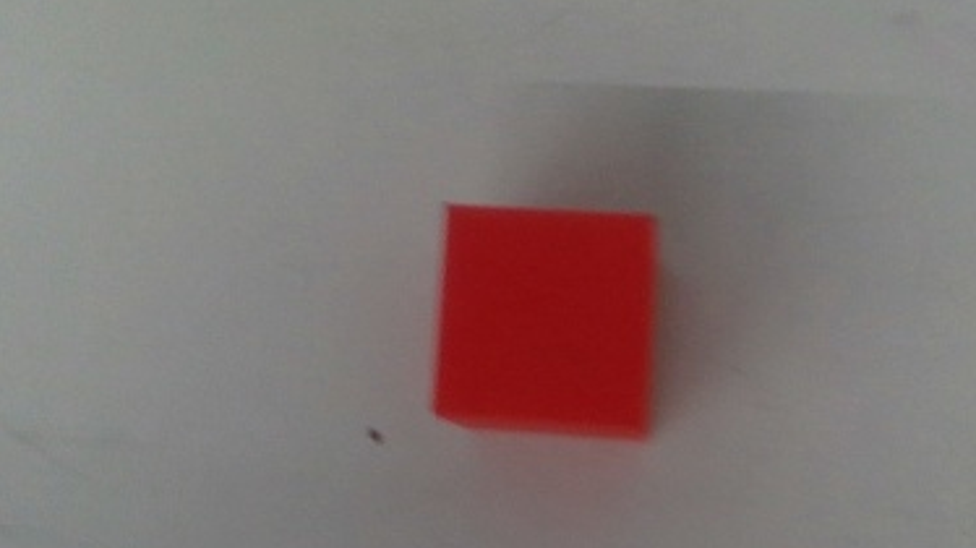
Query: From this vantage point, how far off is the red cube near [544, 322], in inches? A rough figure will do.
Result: 11 in
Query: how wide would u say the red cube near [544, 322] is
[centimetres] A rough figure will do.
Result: 5 cm
